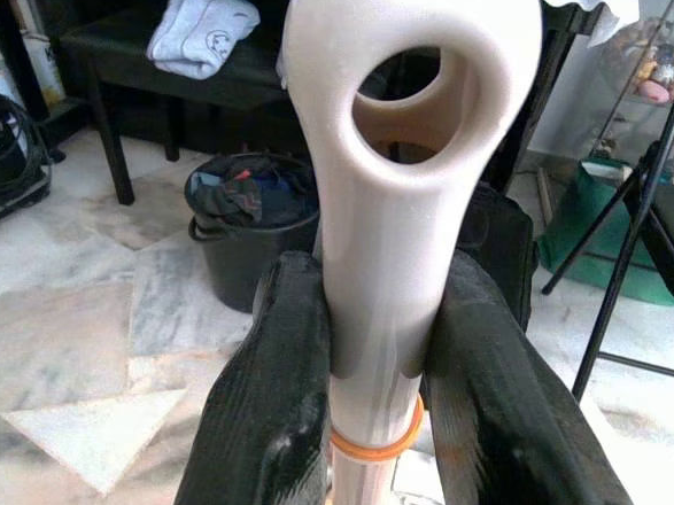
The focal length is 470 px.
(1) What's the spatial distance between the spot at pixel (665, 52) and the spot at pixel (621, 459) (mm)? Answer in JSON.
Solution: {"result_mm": 924}
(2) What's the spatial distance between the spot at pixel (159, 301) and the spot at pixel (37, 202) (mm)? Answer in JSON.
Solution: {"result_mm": 476}
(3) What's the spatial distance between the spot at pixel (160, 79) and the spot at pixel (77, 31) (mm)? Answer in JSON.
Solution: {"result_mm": 219}
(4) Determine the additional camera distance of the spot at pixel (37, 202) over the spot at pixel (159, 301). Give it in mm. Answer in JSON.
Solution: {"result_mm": 172}
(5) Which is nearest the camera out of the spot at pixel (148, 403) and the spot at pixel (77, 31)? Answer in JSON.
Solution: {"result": "spot at pixel (148, 403)"}
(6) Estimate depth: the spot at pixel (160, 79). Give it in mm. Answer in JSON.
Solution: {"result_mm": 952}
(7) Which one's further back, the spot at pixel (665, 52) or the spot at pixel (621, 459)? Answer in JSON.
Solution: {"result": "spot at pixel (665, 52)"}
